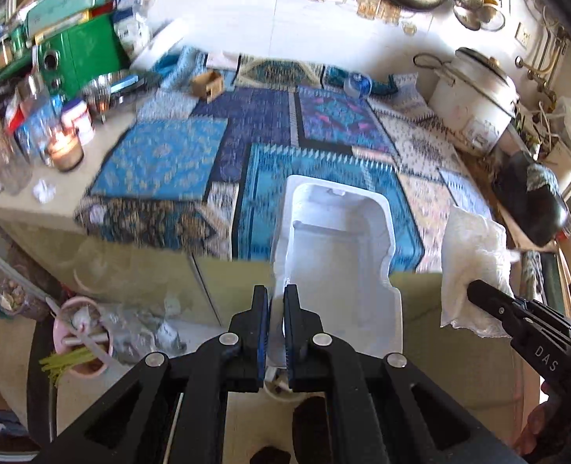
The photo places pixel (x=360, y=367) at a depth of 6.1 centimetres.
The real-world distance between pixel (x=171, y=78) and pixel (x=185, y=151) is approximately 30.1 centimetres.
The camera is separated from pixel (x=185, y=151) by 33.4 centimetres.
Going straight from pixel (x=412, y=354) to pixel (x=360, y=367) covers 85.5 centimetres.
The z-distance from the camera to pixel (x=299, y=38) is 49.8 centimetres.
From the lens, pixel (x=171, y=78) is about 44.9 centimetres away.
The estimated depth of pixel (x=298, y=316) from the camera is 9.2 centimetres.
